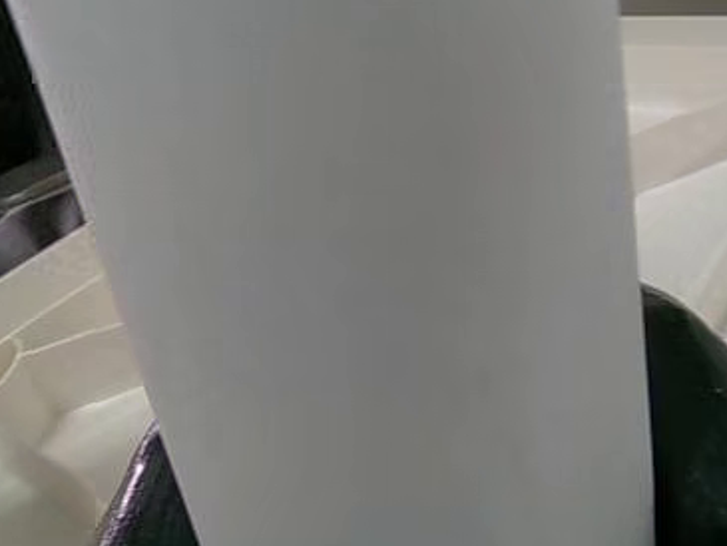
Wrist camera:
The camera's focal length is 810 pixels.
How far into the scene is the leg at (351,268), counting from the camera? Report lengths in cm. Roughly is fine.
5 cm.

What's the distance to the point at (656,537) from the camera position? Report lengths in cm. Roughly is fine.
6 cm.

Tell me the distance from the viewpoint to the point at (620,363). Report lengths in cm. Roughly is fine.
6 cm.

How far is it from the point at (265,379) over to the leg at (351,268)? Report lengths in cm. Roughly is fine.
1 cm.

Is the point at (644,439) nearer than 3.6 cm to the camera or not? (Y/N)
N.

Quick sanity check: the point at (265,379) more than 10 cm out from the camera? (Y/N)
N.

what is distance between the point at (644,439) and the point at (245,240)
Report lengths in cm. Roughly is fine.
3 cm.

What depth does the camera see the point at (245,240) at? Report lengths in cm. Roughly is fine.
5 cm.

